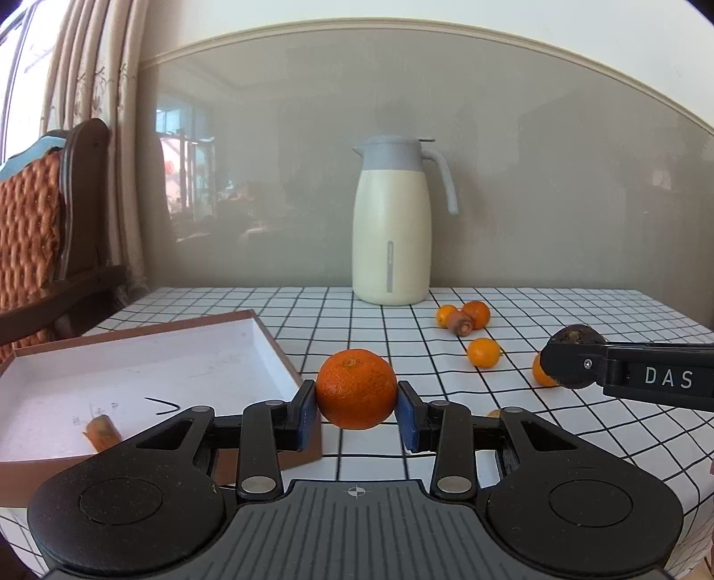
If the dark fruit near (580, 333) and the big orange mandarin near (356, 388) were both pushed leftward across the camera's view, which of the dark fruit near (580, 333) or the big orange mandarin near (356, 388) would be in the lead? the big orange mandarin
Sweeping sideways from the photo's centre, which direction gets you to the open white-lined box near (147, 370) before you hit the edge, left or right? left
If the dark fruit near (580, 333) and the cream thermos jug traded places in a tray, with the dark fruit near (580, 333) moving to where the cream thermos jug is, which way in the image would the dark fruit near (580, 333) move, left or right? left
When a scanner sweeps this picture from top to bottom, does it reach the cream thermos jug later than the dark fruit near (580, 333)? no
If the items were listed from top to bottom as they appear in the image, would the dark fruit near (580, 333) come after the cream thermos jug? yes
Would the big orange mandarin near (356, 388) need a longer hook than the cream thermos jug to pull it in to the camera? no
